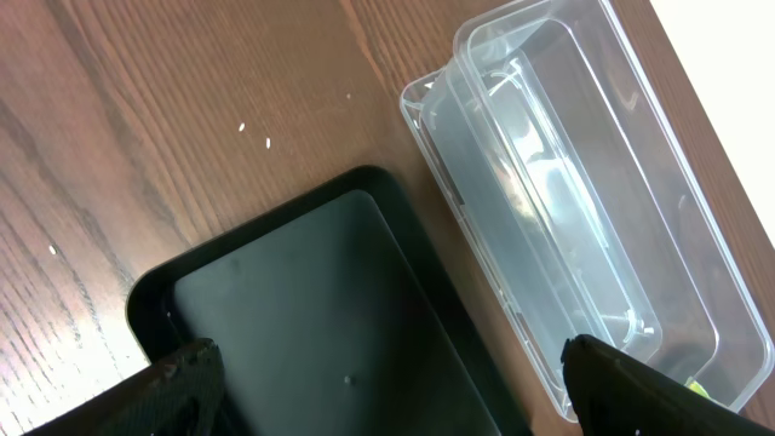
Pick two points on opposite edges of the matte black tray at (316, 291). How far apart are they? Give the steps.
Actual size ≈ 18.8 cm
Edge pixels: (221, 410), (455, 293)
Size in pixels = √((455 − 221)² + (410 − 293)²) = 262 px
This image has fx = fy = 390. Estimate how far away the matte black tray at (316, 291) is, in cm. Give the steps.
Depth = focal length × actual size ÷ size in pixels = 390 × 18.8 ÷ 262 = 28.0 cm
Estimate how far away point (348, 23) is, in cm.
32.9
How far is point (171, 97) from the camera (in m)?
0.28
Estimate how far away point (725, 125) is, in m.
0.44
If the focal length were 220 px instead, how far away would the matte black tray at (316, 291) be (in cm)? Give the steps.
Depth = focal length × actual size ÷ size in pixels = 220 × 18.8 ÷ 262 = 15.8 cm
